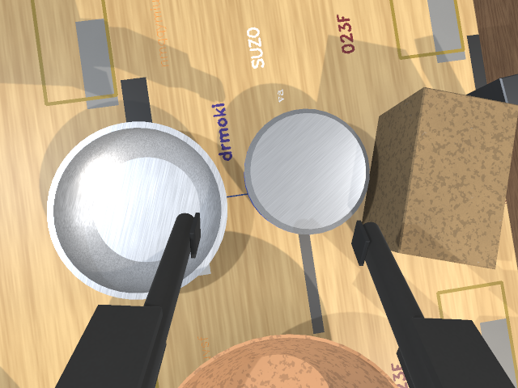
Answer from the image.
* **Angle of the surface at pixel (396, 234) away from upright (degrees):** 0
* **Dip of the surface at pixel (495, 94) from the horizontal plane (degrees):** 90
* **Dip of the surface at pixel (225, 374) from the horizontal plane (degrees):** 57
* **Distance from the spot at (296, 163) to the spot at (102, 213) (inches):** 5.7
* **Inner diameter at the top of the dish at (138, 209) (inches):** 4.4
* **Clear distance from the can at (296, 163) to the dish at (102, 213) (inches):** 0.6
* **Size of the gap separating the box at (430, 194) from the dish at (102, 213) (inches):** 4.0
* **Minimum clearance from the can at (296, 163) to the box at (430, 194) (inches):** 0.4
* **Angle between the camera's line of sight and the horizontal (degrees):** 87
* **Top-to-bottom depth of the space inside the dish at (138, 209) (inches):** 0.8
